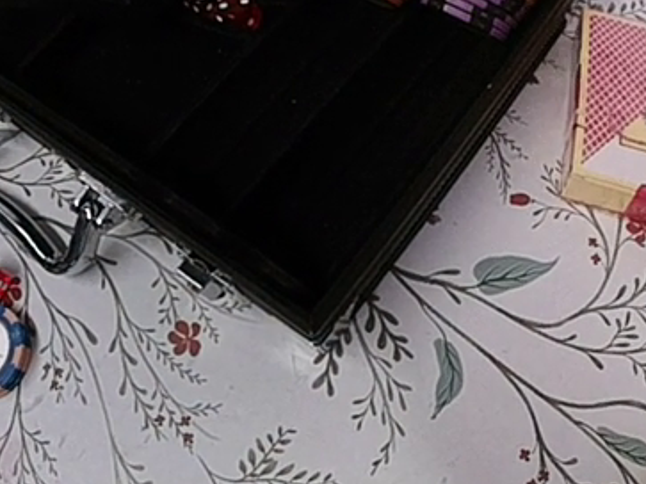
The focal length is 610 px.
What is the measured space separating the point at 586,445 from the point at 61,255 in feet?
0.716

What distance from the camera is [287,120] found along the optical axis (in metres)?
0.236

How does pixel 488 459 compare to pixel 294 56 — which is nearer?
pixel 488 459

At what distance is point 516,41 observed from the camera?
0.738ft

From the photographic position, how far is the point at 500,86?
0.212 m

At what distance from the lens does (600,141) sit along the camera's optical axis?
0.213 meters

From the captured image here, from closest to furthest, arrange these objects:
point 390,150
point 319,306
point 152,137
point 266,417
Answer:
point 319,306
point 266,417
point 390,150
point 152,137

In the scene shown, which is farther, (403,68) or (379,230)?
(403,68)

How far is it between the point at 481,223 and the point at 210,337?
11.0 cm

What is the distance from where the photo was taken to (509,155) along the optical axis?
0.237m

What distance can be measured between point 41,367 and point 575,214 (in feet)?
0.721

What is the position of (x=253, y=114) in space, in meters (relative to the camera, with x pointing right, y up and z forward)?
(-0.028, 0.052, 0.242)

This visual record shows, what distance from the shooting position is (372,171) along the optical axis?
0.738 ft

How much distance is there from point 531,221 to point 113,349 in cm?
16.8

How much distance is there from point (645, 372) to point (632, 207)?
62 millimetres

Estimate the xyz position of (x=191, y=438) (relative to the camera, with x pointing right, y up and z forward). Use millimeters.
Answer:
(-46, -70, 204)

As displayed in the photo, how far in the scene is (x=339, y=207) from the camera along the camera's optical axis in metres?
0.220

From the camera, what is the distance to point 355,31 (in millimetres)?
249

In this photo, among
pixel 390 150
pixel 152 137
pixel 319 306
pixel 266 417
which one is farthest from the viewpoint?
pixel 152 137

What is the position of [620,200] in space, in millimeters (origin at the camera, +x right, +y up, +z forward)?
(112, 18, 211)

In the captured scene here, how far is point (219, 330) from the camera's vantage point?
0.722 ft

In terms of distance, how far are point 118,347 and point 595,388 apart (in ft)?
0.583
